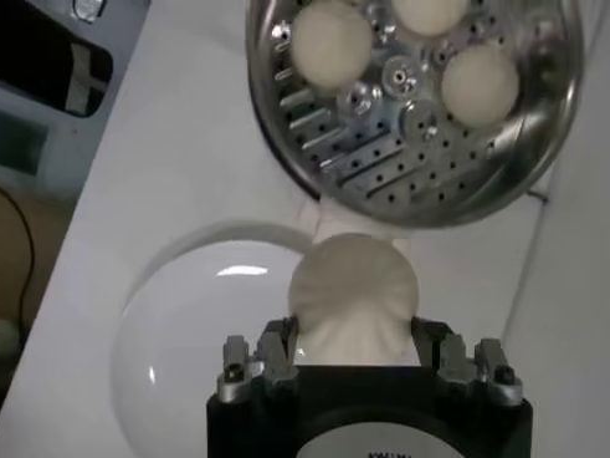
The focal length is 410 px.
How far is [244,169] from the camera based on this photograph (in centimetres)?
52.9

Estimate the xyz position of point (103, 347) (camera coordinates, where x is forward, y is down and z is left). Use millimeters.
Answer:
(516, 146, 245)

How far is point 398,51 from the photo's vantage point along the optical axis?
0.40 meters

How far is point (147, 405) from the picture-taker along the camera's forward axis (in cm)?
50.9

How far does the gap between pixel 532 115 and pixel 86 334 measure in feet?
1.85

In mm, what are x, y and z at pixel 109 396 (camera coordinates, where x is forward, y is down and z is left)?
(490, 195, 227)

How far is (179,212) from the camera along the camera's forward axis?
523 millimetres

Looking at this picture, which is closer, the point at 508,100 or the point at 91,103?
the point at 508,100

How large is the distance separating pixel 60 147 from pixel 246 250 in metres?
0.73

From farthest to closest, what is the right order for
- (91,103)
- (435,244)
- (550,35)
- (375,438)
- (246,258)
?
1. (91,103)
2. (435,244)
3. (246,258)
4. (550,35)
5. (375,438)

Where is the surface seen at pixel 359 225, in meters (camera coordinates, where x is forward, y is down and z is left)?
(0.344, -0.003, -0.047)

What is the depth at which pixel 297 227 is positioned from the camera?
0.54 meters

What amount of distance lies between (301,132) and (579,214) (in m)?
0.46

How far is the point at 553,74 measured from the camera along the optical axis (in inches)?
14.45

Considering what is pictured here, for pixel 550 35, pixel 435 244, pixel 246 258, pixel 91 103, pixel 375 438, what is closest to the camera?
pixel 375 438

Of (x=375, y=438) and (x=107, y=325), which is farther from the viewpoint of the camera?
(x=107, y=325)

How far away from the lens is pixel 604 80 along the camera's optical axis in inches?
22.80

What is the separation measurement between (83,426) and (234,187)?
34.4 centimetres

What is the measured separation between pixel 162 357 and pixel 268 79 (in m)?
0.36

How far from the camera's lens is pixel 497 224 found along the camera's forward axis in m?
0.56

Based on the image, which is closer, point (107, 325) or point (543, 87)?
point (543, 87)

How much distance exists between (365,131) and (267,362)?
0.29 meters

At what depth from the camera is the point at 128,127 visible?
0.52 metres
